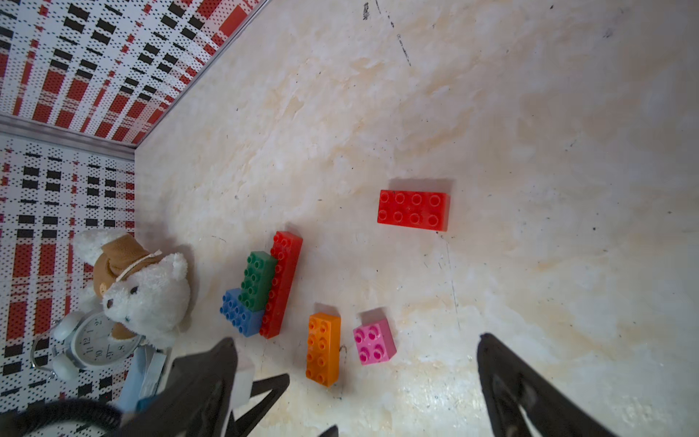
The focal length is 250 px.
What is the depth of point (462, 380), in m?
0.212
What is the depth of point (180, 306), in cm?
43.0
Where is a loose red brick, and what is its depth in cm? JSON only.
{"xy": [413, 211], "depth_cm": 22.8}
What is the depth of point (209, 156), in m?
0.470
